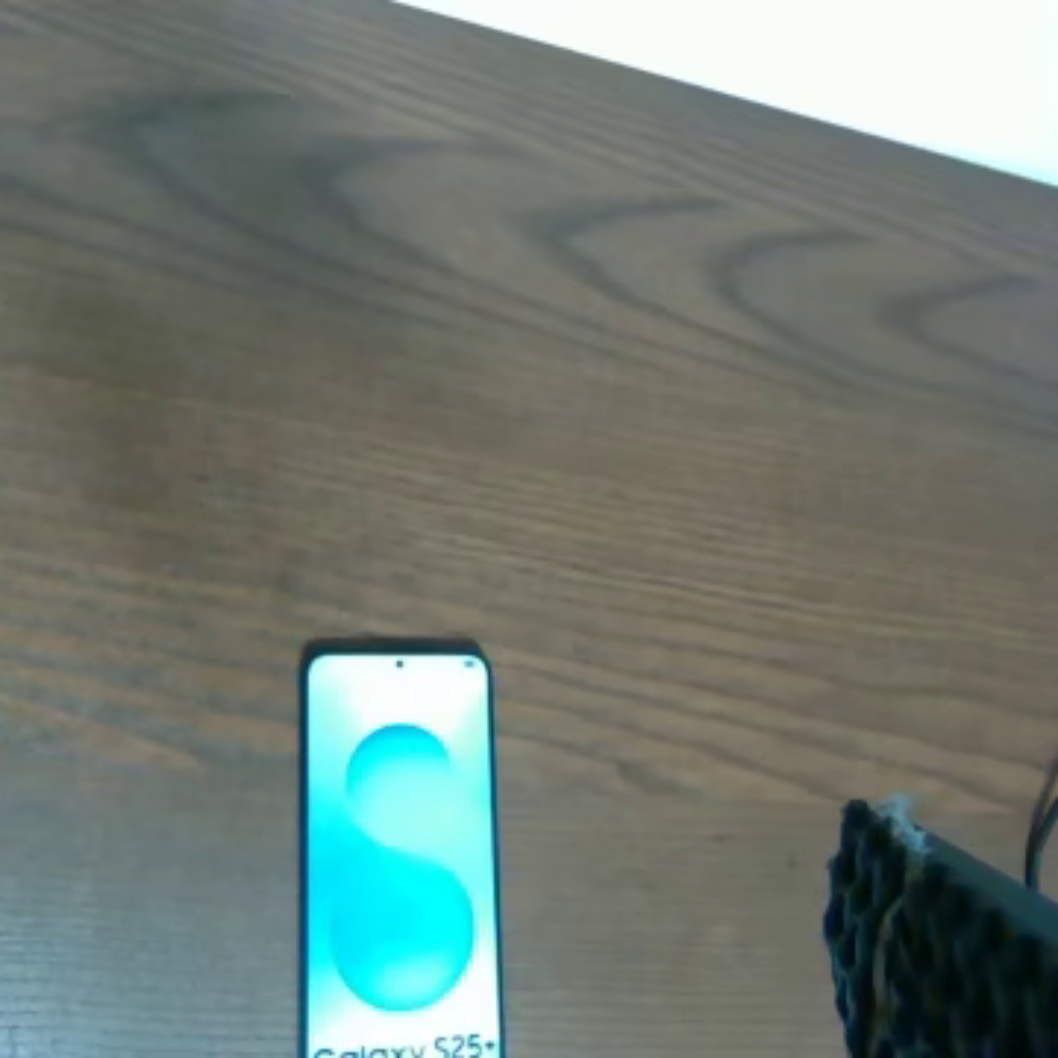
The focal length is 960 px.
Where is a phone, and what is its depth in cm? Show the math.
Position in the image: (401, 877)
Edge pixels: (304, 847), (495, 847)
Apparent span = 495 - 304 = 191 px
Real span ≈ 7.2 cm
Depth = focal length * real span / apparent span = 960 * 7.2 / 191 = 36.2 cm
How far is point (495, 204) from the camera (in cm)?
43.5
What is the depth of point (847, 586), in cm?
44.4
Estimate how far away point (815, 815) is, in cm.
41.3
